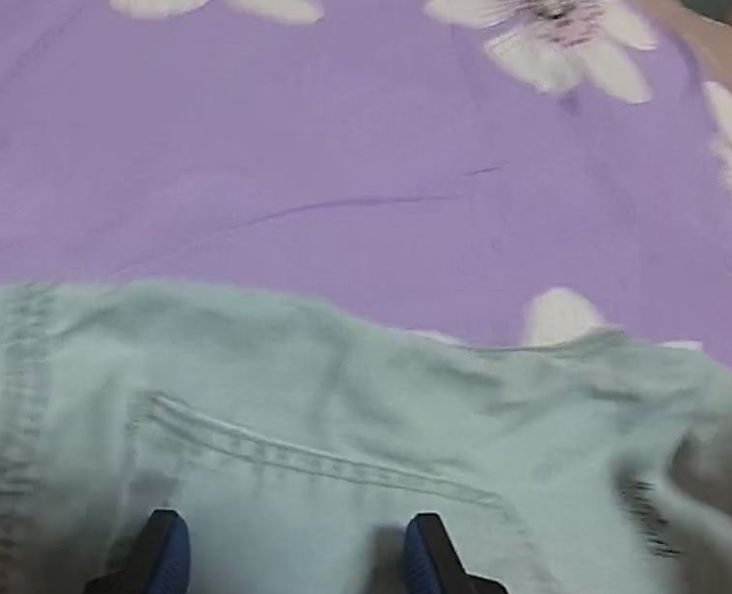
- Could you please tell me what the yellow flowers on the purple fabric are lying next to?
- The flowers on the purple fabric are actually white, not yellow, and they are next to a pale denim garment.
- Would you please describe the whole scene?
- A pale blue-green denim garment with a stitched pocket lies across purple fabric printed with large white flowers. The two dark tips of a gripper, with blue inner pads, reach in from the bottom edge. The garment looks rumpled, with a frayed patch toward the right.
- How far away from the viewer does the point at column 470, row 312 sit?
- 8.4 inches
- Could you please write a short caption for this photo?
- Pale denim garment on floral fabric
